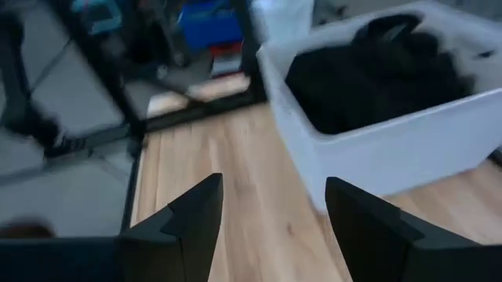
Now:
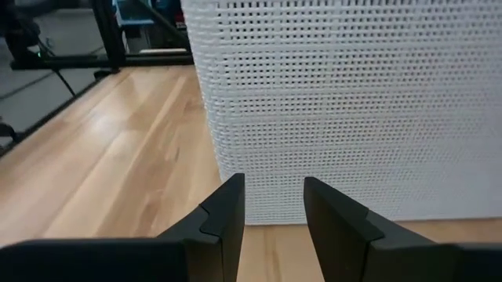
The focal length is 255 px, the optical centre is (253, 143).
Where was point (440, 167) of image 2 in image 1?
out of view
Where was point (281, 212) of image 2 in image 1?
out of view
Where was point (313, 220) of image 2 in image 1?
on the gripper
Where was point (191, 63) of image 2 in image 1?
[209, 116]
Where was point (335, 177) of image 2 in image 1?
out of view
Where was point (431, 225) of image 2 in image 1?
out of view
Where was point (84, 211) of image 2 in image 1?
out of view
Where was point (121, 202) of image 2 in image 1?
out of view
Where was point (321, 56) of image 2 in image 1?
out of view
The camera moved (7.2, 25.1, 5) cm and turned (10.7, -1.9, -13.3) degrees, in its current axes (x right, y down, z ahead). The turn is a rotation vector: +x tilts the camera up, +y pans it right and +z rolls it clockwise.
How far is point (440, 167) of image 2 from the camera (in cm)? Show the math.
Same point in image 1: out of view, so can't triangulate
Depth ≈ 20.2 cm
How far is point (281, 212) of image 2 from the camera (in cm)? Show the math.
Same point in image 1: out of view, so can't triangulate
Depth ≈ 23.1 cm
